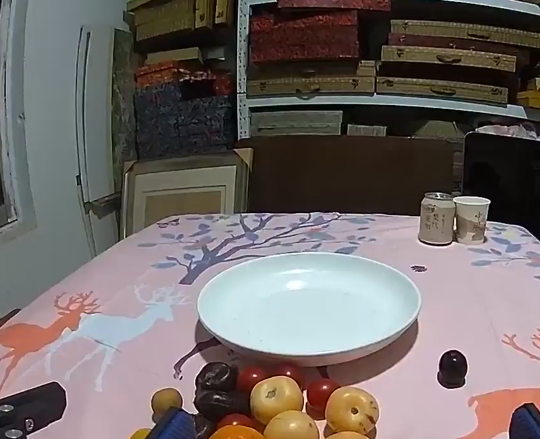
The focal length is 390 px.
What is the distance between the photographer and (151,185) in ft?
5.832

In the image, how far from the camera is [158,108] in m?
1.875

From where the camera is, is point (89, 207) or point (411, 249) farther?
point (89, 207)

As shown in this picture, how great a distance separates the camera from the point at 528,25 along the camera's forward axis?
51.01 inches

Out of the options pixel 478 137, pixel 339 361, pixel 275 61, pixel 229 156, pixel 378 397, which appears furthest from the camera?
pixel 229 156

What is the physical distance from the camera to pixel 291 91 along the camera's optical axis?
1.586 metres

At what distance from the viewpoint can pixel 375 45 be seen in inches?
59.86

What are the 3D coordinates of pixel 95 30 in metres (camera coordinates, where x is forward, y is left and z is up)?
(1.562, 0.849, 0.907)

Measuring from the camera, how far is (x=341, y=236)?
74.1 centimetres

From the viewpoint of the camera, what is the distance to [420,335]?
0.394 m

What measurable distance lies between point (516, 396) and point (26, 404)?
367 mm

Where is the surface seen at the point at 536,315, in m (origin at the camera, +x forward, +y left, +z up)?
(0.397, -0.331, -0.110)

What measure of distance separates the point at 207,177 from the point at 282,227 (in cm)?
94.6

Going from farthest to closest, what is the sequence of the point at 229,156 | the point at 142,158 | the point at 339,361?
1. the point at 142,158
2. the point at 229,156
3. the point at 339,361

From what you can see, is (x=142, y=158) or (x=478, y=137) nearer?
(x=478, y=137)

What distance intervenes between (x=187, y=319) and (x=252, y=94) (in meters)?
1.350

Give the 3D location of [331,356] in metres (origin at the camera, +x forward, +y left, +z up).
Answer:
(0.322, -0.051, -0.118)

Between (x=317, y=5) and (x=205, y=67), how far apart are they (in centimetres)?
95.9

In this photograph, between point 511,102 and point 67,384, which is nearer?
point 67,384

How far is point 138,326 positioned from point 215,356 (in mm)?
128

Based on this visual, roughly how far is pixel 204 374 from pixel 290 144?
137.2 cm

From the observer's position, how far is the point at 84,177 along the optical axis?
1661 millimetres

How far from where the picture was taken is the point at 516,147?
1248mm
